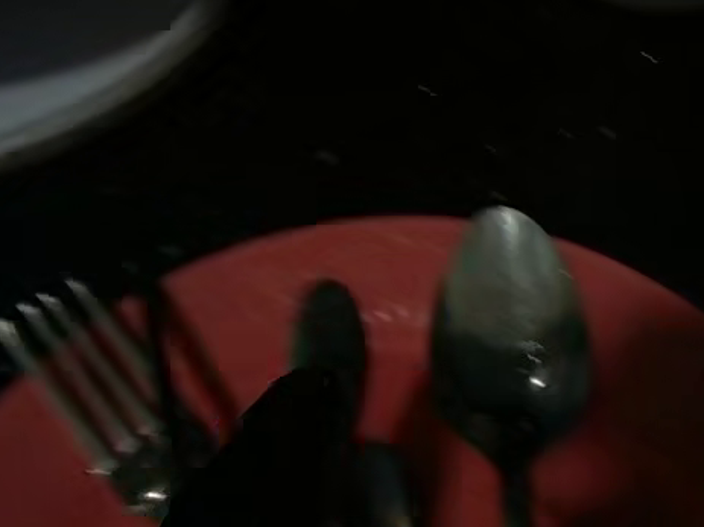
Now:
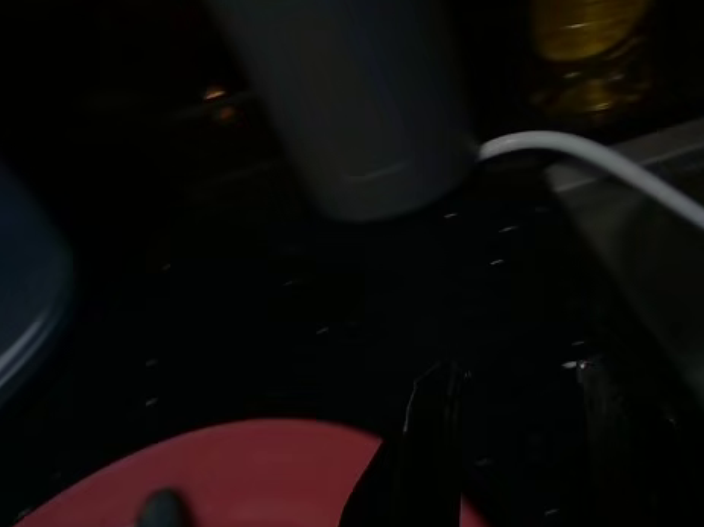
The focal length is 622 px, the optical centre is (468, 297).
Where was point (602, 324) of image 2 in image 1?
out of view
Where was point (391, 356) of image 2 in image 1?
[670, 195]
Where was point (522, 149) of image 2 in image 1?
out of view
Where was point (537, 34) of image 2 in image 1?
out of view
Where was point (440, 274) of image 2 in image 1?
out of view
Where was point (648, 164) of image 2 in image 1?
out of view
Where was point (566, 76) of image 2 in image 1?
out of view
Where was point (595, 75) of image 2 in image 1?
out of view
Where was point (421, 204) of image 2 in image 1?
[700, 6]
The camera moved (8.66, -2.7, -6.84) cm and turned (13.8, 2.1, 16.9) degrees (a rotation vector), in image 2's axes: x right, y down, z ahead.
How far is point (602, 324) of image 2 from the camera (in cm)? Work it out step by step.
In image 1: out of view, so can't triangulate
Estimated depth ≈ 27.1 cm
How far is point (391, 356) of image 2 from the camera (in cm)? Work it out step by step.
In image 1: (670, 195)
Lens distortion: small
Corrected for the turn = (670, 195) rotated by (-13.8, -2.1, -16.9) degrees = (626, 295)
Shift in x = 626 - 391 = 235 px
Pixels from centre = 626 - 468 = 158 px
Depth = (focal length × move right - pixels from centre × move ahead) / shift = (622 × 8.66 - 158 × (-6.84)) / 235 = (5386.52 - (-1080.72)) / 235 = 6467.24 / 235 = 27.5 cm
